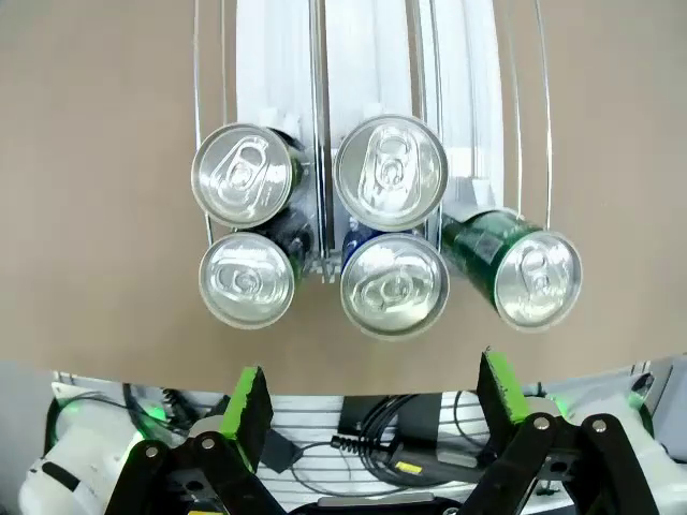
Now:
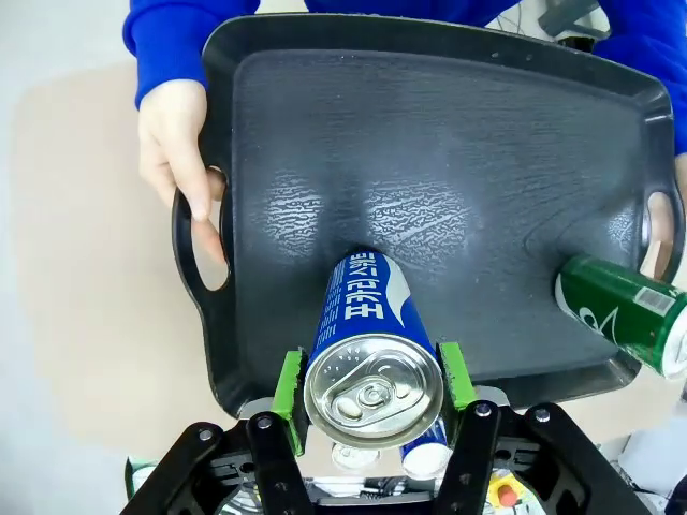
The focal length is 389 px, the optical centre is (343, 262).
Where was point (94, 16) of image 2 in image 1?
out of view
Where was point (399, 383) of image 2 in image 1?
moved
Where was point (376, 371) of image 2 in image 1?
moved
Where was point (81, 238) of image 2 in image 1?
out of view
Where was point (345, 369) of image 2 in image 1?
moved
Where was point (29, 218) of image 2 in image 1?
out of view
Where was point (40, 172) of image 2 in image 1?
out of view
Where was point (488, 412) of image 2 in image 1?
on the gripper
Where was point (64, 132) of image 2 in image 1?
out of view
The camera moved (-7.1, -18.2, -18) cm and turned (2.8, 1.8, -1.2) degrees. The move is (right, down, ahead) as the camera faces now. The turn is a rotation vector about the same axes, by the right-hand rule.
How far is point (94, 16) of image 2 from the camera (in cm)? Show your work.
In image 1: out of view, so can't triangulate
Depth by eye ≈ 112.1 cm
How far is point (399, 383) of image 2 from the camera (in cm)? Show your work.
In image 1: it moved, so can't triangulate
Depth by eye ≈ 12.5 cm
